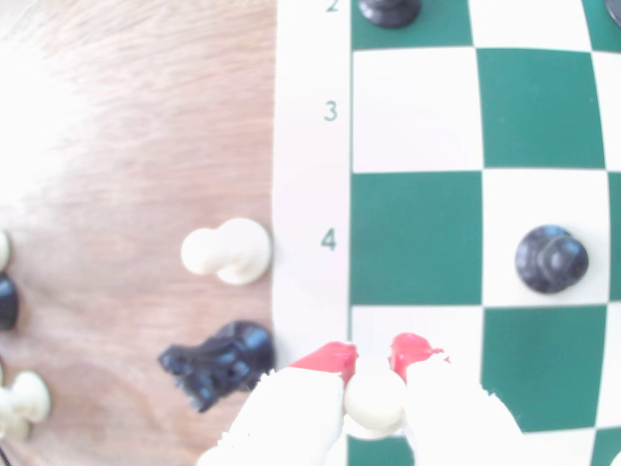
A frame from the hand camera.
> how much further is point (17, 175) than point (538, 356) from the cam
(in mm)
59
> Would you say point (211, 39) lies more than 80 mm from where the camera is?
yes
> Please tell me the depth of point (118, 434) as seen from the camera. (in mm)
169
